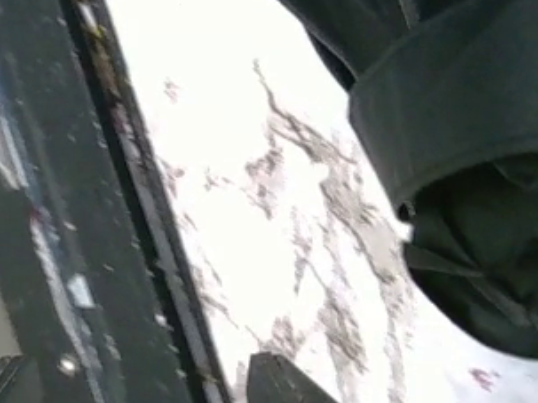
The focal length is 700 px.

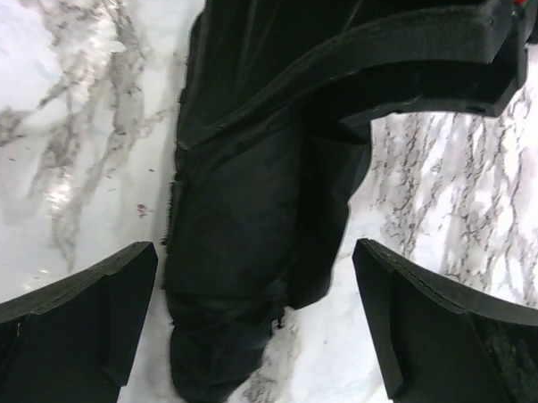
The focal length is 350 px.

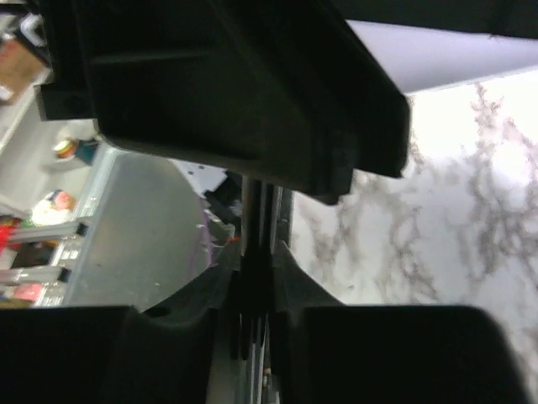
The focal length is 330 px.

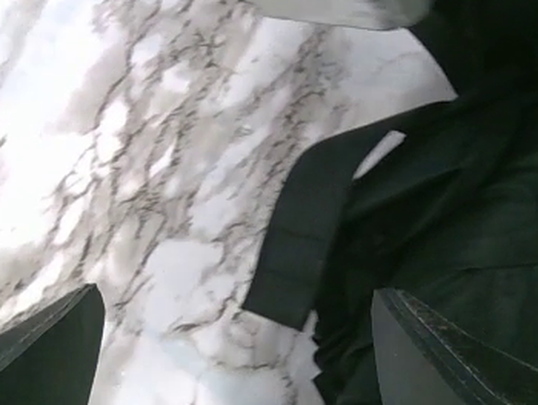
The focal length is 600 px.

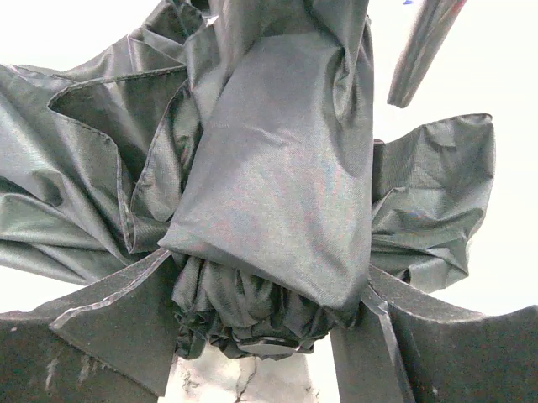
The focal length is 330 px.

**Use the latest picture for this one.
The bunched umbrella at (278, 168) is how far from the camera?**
9.1cm

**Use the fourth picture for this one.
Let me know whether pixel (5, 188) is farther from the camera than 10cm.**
yes

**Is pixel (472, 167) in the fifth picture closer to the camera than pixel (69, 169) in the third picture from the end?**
yes

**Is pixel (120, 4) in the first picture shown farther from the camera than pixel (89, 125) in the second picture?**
yes

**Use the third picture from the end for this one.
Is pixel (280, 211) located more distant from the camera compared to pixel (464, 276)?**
yes

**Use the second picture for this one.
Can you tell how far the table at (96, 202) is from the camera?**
17.7cm

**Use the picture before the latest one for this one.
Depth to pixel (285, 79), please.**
28.5cm

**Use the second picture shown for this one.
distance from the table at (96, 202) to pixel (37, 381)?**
11.7cm

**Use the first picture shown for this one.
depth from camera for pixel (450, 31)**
12.5cm

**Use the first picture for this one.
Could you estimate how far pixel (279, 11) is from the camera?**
23.7cm

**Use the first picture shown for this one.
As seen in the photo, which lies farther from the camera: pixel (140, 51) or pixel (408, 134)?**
pixel (140, 51)

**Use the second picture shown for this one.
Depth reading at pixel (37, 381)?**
7.3cm

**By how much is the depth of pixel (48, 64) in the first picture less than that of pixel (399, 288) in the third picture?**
17.0cm

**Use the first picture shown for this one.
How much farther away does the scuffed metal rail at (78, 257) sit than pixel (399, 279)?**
10.0cm

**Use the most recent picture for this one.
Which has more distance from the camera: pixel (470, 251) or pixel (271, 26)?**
pixel (470, 251)

